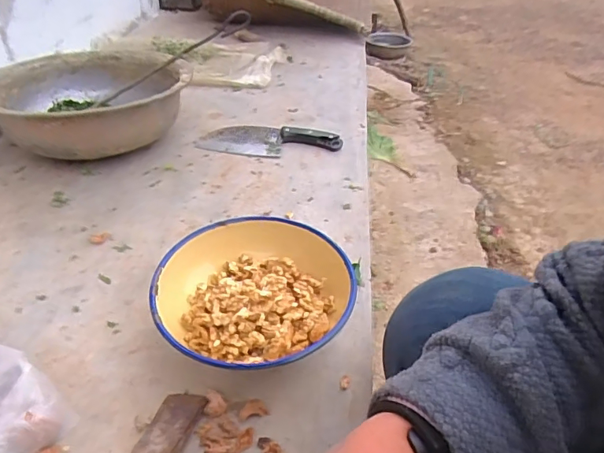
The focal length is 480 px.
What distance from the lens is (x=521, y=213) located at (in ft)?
4.12

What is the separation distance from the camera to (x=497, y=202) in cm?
129.2

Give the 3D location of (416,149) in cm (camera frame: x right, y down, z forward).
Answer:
(34.0, -22.9, 144.5)

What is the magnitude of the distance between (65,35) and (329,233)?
2.492ft

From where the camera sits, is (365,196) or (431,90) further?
(431,90)

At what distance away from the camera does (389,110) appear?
65.37 inches

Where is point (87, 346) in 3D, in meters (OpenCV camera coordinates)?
(-0.222, 0.124, 0.495)

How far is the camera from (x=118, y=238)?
62.8 cm

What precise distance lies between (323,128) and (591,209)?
2.617ft

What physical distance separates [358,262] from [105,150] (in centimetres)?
41.5

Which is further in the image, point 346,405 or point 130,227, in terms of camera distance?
point 130,227

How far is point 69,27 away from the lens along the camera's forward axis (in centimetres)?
101.2

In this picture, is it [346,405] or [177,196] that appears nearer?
[346,405]

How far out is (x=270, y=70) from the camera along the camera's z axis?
1071 mm

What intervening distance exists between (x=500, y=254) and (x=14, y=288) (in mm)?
960

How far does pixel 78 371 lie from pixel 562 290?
429mm

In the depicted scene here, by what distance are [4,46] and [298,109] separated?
0.53 metres

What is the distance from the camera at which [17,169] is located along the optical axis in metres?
0.74

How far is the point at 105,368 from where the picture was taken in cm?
47.4

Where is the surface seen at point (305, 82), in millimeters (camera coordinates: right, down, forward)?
(7, -319, 1073)

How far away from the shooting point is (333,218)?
0.69 m

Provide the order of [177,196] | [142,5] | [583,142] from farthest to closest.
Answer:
[583,142]
[142,5]
[177,196]

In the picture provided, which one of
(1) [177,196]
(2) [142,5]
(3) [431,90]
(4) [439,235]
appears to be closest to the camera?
(1) [177,196]
